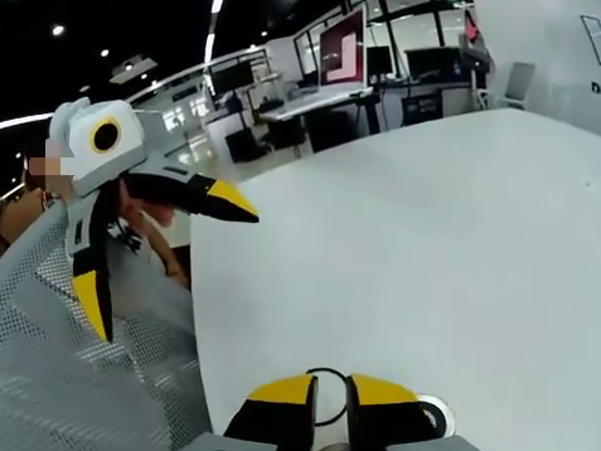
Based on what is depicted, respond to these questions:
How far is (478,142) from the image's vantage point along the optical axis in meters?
0.46

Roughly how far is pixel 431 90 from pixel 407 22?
2.07 m

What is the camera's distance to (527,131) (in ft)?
1.61

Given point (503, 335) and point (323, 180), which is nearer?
point (503, 335)

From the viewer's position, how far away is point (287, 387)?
0.274 ft

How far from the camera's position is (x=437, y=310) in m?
0.18

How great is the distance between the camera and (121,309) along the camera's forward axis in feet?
0.64

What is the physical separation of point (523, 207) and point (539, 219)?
33 mm

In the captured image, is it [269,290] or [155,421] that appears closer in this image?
[155,421]

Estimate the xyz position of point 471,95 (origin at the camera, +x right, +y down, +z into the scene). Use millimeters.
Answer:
(1461, -1203, 1792)

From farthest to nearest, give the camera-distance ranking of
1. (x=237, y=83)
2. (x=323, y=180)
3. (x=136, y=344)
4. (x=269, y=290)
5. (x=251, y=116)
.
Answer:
(x=251, y=116) > (x=237, y=83) > (x=323, y=180) > (x=269, y=290) > (x=136, y=344)

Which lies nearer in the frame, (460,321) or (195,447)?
(195,447)

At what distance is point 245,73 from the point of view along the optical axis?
3.04 metres

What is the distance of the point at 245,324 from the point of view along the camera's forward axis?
0.22m

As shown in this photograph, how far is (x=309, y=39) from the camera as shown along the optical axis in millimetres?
4328

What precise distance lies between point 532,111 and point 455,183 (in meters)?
1.87

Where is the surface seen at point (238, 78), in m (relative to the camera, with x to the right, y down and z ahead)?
(-0.850, -1.918, 3.047)

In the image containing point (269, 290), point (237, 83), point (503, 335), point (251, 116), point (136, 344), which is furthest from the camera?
point (251, 116)

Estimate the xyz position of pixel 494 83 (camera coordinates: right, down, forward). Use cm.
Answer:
(159.4, -127.4, 158.8)

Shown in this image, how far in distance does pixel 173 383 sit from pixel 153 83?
5.85 meters

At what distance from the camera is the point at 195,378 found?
0.670ft

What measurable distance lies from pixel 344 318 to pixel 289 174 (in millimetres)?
370

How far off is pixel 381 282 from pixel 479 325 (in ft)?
0.31
